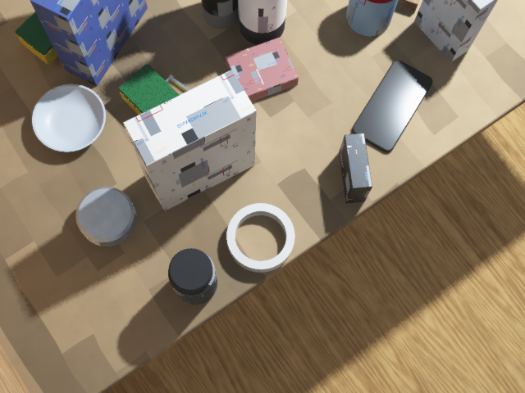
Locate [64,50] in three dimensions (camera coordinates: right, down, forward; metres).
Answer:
(-0.294, -0.217, 1.130)

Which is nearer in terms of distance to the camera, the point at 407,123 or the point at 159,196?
the point at 159,196

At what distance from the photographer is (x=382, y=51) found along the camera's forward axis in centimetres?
123.8

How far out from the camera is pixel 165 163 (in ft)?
3.20

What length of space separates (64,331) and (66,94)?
367mm

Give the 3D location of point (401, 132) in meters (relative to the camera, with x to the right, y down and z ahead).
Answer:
(0.217, -0.100, 1.188)

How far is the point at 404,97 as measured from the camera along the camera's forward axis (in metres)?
1.21

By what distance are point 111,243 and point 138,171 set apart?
0.405 ft

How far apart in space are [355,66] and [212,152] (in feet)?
1.09

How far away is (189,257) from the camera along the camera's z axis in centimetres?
102.1

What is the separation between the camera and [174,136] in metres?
0.96

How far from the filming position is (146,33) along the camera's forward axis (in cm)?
123.9

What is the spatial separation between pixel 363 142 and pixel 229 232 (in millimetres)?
237

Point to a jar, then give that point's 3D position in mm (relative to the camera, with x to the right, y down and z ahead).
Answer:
[193, 276], at (-92, 106, 1013)

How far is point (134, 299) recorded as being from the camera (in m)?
1.11

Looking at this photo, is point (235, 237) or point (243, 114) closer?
point (243, 114)

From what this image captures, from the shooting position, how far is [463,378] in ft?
5.70

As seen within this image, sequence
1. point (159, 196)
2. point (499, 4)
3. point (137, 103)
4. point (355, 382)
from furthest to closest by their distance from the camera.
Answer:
1. point (355, 382)
2. point (499, 4)
3. point (137, 103)
4. point (159, 196)

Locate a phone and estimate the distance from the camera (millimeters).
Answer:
(392, 106), 1201 millimeters
